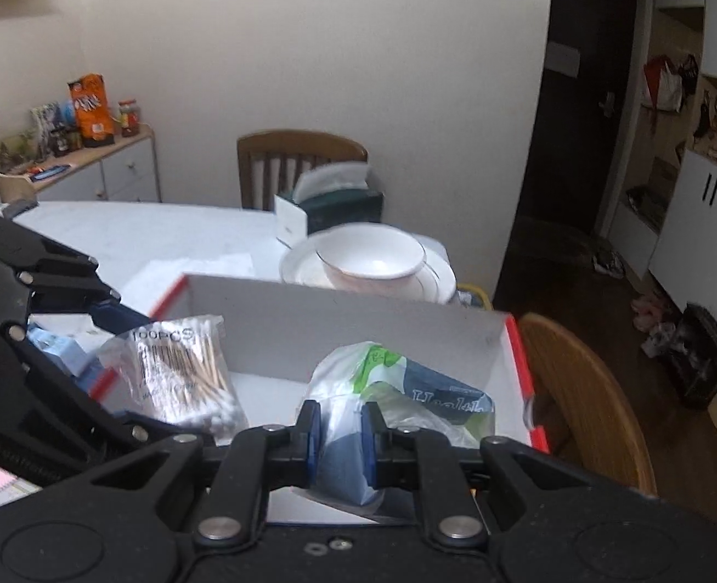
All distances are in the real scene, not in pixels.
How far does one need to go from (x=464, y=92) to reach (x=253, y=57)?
67.3 centimetres

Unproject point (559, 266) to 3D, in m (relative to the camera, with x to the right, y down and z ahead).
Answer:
(1.272, -0.171, 2.363)

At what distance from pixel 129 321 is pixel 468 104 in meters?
1.208

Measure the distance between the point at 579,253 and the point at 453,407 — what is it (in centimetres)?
278.1

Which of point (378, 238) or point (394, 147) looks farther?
point (394, 147)

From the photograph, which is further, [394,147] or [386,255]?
[394,147]

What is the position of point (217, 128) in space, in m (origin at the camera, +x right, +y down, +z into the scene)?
(-0.480, -0.569, 1.277)

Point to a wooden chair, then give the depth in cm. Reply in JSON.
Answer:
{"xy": [587, 390], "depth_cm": 38.4}

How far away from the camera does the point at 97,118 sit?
42.36 inches

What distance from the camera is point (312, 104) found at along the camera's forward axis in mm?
1203

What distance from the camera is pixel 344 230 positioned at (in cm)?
46.8

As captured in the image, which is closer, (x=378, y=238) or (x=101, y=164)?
(x=378, y=238)

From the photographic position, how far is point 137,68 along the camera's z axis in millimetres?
1161

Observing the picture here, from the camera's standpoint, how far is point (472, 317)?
0.322 m

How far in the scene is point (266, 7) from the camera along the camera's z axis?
3.408 feet

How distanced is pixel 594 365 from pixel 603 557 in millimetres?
411

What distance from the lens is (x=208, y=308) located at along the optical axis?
1.139 feet

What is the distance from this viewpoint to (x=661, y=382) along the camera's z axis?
4.982 feet
